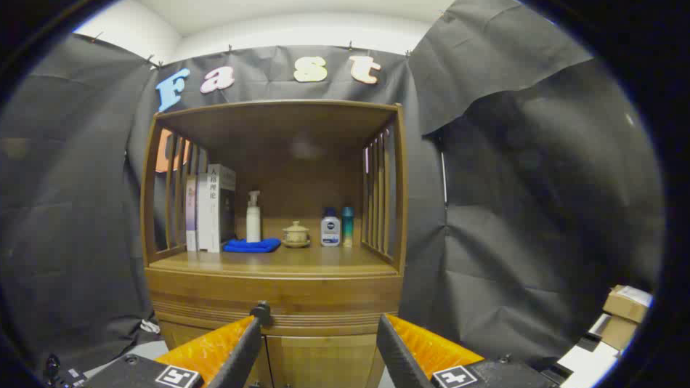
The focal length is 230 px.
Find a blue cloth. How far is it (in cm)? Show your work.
Location: (237, 245)
Edges: (225, 245), (279, 245)
Apparent size = 279 - 225 = 54 px
True size ≈ 15.6 cm
Depth = focal length × true size / apparent size = 230 × 15.6 / 54 = 66.4 cm
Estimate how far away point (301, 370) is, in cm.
43.6
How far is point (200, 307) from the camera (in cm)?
41.1
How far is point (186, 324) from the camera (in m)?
0.41
